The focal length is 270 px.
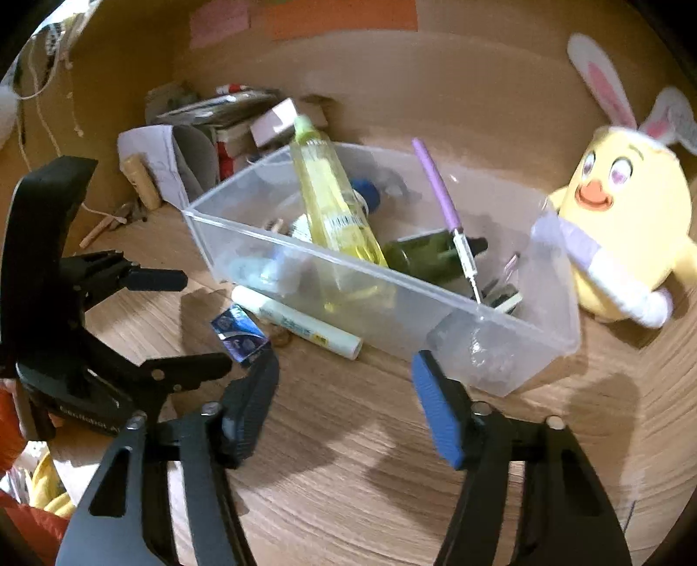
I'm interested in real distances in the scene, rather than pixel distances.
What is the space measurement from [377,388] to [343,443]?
0.132 ft

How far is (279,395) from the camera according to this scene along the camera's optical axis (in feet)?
0.513

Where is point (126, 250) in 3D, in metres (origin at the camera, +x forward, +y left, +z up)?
(0.277, 0.299, 0.053)

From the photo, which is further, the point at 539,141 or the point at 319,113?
the point at 319,113

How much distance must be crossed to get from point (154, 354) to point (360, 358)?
16.4 centimetres

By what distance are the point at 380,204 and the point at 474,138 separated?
0.466 feet

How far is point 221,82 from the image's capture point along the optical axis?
31.3cm

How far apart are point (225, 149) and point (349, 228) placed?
0.764 ft

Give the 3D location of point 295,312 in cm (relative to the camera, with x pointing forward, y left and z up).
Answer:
(18.2, 3.3, -1.6)

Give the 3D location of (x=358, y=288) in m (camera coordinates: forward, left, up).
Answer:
(0.135, -0.007, 0.001)

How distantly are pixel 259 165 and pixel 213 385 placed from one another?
185 mm

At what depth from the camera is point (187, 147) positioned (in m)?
0.251

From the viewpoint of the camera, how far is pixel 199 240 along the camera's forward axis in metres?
0.187

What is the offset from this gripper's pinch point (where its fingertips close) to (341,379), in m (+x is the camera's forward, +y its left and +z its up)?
(0.034, 0.003, -0.020)

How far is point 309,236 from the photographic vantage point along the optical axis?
213mm

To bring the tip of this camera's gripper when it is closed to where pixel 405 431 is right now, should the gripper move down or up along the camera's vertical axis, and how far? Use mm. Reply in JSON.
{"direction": "down", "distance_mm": 46}

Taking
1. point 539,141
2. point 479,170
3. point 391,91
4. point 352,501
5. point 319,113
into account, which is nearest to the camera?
point 352,501

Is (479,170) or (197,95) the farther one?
(197,95)

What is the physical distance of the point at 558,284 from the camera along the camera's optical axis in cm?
12.3

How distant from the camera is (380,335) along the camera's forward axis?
0.525ft

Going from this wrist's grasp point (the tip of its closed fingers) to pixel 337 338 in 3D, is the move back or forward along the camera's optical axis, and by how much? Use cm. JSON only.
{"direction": "forward", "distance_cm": 3.8}

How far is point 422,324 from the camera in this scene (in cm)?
13.0

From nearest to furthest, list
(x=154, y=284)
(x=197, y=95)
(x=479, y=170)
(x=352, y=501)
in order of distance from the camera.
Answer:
(x=352, y=501) < (x=154, y=284) < (x=479, y=170) < (x=197, y=95)

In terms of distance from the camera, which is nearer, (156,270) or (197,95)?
(156,270)

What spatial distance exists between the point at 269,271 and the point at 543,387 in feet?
0.683

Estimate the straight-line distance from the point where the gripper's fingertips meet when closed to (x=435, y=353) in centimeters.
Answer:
5.3

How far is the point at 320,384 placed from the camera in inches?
6.35
